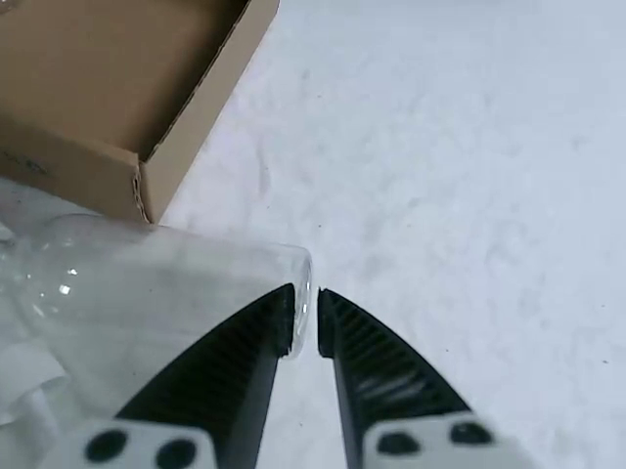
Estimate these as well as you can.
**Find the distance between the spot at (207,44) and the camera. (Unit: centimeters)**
23

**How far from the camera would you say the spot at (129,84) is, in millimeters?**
212

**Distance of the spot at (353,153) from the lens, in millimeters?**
233

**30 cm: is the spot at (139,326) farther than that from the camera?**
nope

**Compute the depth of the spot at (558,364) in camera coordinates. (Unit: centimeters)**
21

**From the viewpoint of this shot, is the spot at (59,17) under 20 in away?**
yep

